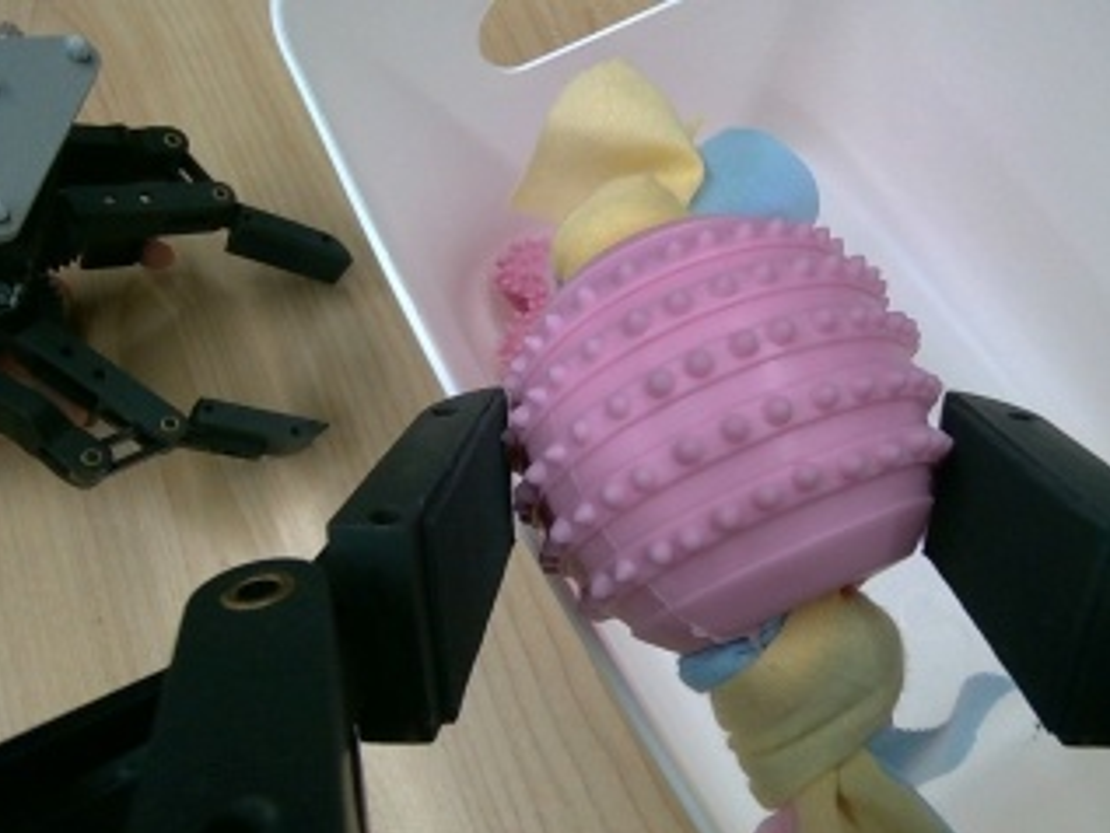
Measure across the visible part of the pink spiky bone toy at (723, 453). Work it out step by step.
Real size ≈ 4.9 cm
Edges: (524, 473), (939, 433)
Size in pixels = √((939 - 524)² + (473 - 433)²) = 417 px
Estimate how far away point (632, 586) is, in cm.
8.4
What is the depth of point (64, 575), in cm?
26.1
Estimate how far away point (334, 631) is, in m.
0.062
